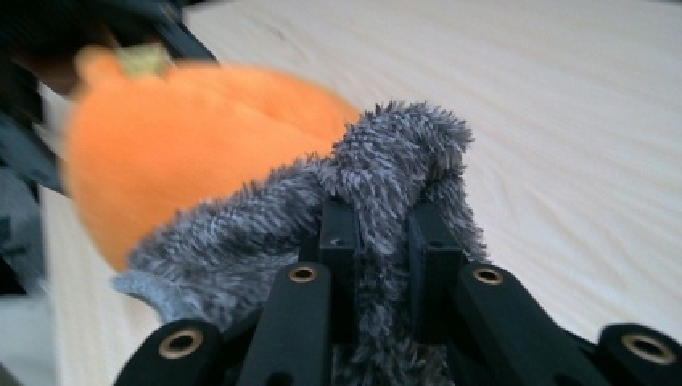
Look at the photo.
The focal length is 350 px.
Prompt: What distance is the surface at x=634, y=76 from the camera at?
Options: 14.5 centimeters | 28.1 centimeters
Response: 28.1 centimeters

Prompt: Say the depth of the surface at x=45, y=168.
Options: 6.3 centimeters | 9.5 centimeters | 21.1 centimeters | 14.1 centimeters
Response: 14.1 centimeters

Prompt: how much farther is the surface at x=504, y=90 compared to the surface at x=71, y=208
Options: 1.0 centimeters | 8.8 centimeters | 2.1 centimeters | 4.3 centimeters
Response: 4.3 centimeters

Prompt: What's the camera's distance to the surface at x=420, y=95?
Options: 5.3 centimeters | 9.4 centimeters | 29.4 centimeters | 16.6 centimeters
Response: 29.4 centimeters

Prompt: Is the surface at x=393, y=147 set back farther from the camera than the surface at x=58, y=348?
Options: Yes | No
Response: No

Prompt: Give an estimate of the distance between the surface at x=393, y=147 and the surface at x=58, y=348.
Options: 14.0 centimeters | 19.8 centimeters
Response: 19.8 centimeters

